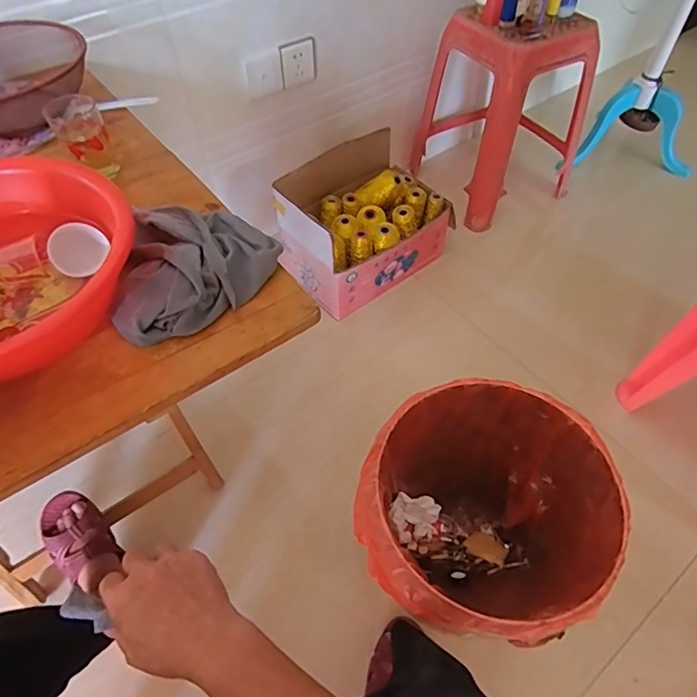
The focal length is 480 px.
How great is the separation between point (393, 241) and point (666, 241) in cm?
91.0

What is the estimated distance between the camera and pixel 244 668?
1.076ft

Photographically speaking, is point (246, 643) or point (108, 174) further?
point (108, 174)

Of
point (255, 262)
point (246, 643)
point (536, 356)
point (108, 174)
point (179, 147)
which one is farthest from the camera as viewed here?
point (536, 356)

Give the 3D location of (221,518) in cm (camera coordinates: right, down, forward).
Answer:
(-23.4, 31.4, 89.1)

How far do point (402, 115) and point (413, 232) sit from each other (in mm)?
440

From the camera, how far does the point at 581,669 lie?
745mm

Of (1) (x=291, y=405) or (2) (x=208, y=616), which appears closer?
(2) (x=208, y=616)

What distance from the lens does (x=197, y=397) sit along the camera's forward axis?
1010 mm

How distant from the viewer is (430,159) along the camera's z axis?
1.575 m

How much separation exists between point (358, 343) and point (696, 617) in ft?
2.611

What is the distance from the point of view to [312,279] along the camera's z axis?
1.154m

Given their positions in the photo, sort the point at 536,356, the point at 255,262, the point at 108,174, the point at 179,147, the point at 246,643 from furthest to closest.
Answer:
the point at 536,356 > the point at 179,147 > the point at 108,174 > the point at 255,262 > the point at 246,643

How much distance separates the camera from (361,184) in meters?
1.232

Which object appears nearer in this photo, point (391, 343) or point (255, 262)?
point (255, 262)

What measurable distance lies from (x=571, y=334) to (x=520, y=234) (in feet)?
1.302

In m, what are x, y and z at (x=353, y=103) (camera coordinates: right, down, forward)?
(0.012, -0.623, 1.227)

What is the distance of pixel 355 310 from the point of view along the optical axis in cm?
118.4

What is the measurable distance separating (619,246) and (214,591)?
4.729 feet

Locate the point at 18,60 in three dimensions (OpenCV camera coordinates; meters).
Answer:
(-0.514, -0.449, 0.750)

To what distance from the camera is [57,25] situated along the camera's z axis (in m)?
0.756

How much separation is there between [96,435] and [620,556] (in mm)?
575

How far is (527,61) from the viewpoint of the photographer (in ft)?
3.446
